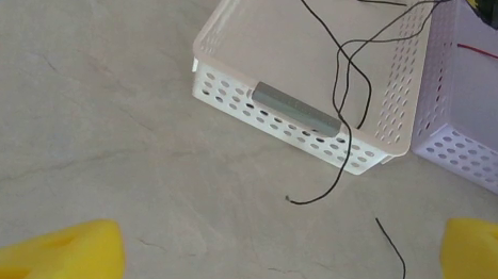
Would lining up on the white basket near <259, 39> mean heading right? No
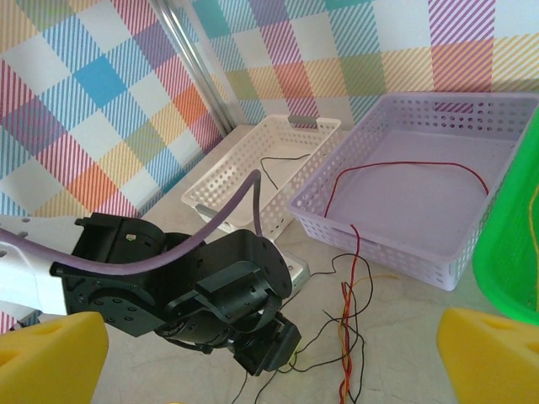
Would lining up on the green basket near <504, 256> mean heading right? Yes
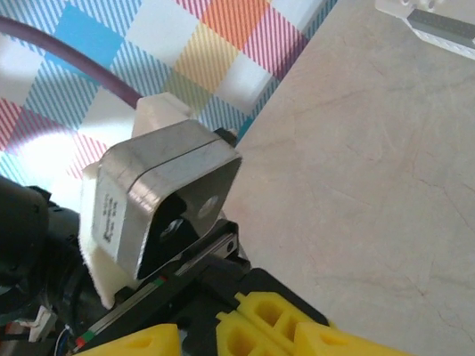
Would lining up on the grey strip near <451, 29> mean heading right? Yes
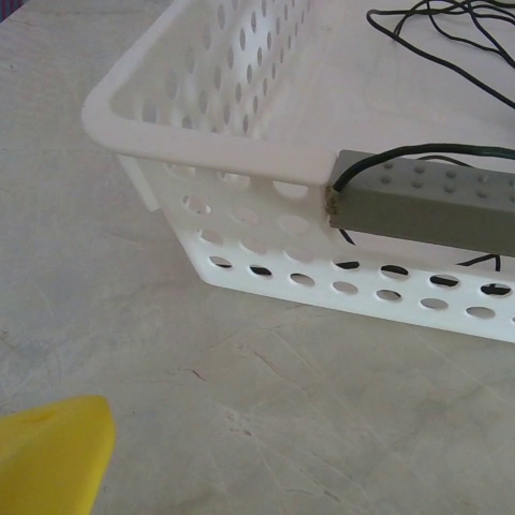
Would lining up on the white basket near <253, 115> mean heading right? No
